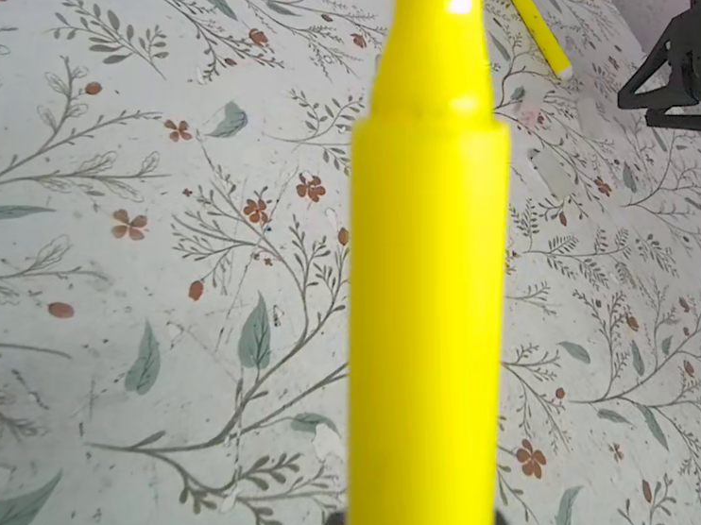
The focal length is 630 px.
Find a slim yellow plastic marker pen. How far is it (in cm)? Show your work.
Location: (431, 143)
Edges: (351, 267), (503, 273)
Size in the image = √((503 − 351)² + (273 − 267)²) = 152 px
Actual size ≈ 1.4 cm
Distance from the camera = focal length × actual size / size in the image = 630 × 1.4 / 152 = 5.8 cm
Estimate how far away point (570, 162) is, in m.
0.502
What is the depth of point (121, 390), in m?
0.223
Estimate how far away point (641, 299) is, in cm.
45.8
